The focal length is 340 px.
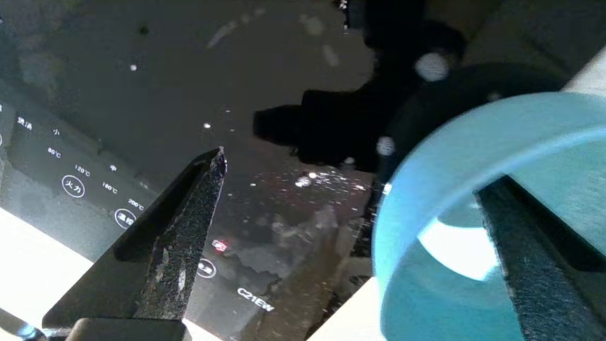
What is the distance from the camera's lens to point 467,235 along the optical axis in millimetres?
145

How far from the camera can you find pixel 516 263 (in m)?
0.088

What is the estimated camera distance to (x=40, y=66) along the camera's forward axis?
0.144m

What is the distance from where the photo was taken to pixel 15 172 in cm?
16.9

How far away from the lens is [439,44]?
0.377 feet

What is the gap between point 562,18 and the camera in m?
0.106

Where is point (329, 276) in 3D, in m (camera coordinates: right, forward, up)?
(0.013, 0.160, -0.051)

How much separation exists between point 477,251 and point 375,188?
5.7 cm

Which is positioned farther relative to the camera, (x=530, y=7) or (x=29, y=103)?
(x=29, y=103)

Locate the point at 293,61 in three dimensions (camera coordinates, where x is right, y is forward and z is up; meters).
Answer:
(-0.003, 0.125, 0.039)

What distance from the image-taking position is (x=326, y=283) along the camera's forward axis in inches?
6.40

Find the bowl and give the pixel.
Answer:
[432, 160]

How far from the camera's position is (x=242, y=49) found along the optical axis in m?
0.126

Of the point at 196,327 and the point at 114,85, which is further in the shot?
the point at 196,327

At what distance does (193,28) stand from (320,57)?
4.7 cm

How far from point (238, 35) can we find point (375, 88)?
5.2 centimetres

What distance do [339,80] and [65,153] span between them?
0.128 m
